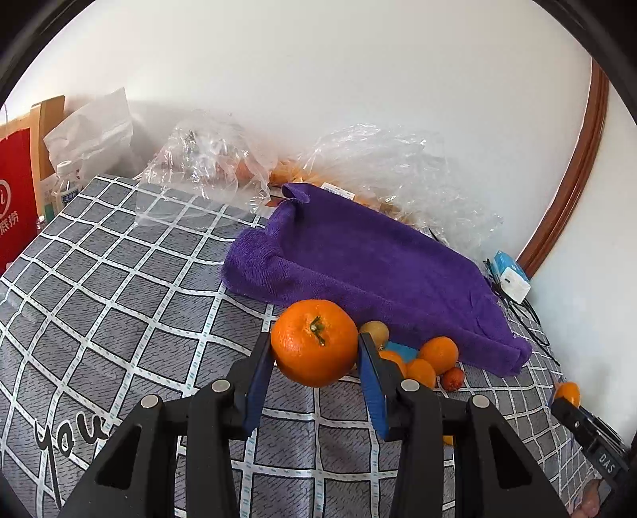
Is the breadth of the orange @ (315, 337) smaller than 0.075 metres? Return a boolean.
true
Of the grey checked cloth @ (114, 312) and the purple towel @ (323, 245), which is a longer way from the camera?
the purple towel
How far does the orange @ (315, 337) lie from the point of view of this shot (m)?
approx. 0.099 metres
